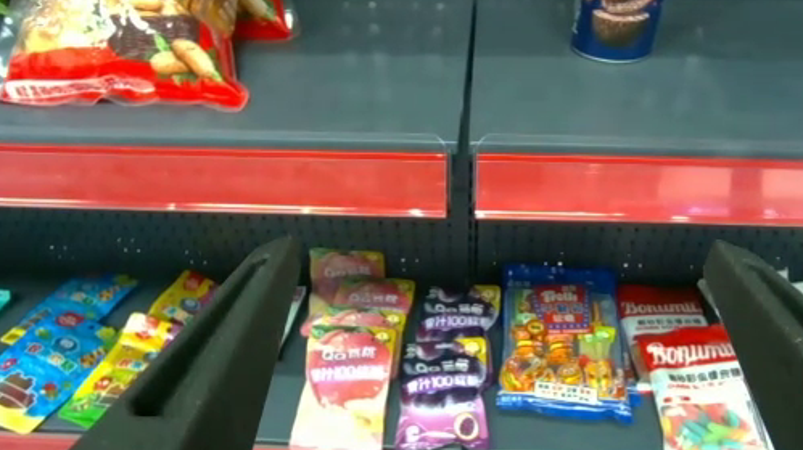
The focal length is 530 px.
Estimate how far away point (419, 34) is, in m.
0.449
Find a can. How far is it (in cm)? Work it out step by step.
Pixel: (612, 36)
Edge pixels: (575, 22), (657, 22)
Apparent size = 657 - 575 = 82 px
True size ~ 6.0 cm
Depth = focal length * true size / apparent size = 530 * 6.0 / 82 = 38.8 cm
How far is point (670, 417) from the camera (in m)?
0.607
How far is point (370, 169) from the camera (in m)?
0.321
